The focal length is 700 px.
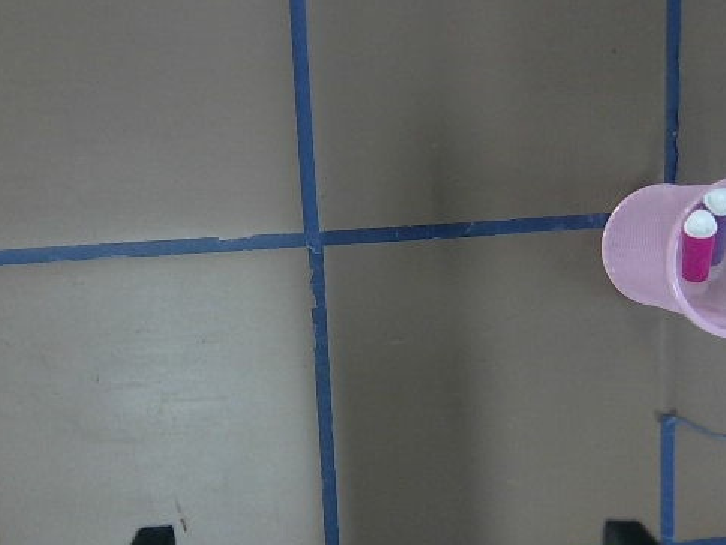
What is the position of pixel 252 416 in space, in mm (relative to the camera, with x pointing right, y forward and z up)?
(-76, 474, -99)

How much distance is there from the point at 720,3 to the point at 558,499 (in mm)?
351

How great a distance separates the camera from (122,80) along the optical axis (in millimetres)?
443

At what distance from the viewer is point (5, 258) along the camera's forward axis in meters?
0.449

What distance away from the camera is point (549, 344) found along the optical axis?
19.09 inches

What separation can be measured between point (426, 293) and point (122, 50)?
25.4 centimetres

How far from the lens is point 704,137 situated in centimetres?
47.7

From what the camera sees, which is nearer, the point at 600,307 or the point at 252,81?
the point at 252,81

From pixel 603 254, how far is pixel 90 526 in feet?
1.309

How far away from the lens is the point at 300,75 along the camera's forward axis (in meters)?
0.452

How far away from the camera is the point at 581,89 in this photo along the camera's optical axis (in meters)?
0.468

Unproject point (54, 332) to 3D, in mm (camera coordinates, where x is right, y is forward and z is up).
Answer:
(-207, 457, -40)

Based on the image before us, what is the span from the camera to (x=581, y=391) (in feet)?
1.608

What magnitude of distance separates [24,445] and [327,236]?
9.90 inches

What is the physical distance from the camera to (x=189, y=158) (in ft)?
1.483

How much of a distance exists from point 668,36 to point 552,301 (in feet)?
0.617

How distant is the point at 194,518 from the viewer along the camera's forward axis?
1.569ft

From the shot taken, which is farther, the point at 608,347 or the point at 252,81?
the point at 608,347

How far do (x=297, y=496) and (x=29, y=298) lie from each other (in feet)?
0.744

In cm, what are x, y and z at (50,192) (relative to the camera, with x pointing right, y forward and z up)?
(-20.4, 44.7, 5.2)
